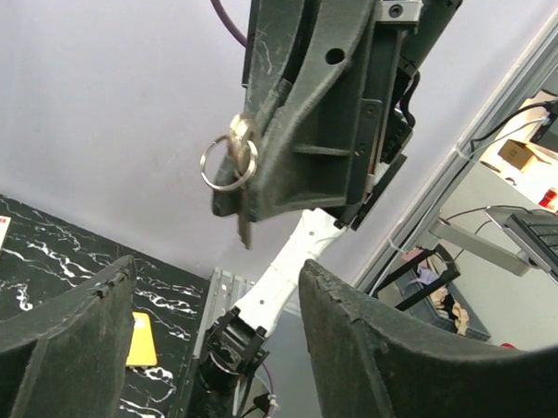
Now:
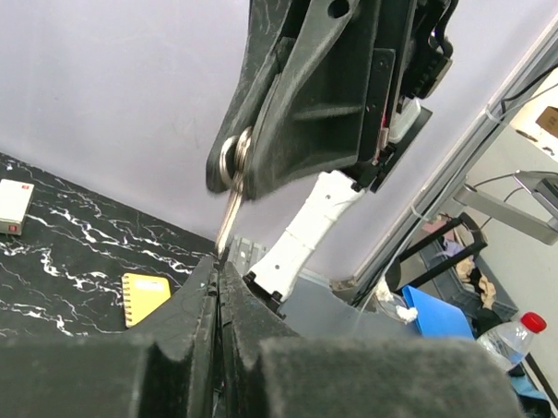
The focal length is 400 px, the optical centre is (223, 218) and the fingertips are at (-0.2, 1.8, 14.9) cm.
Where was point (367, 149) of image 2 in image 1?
[355, 192]
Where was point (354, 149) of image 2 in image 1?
[342, 192]
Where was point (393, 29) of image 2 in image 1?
[379, 82]
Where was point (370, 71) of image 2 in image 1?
[358, 119]
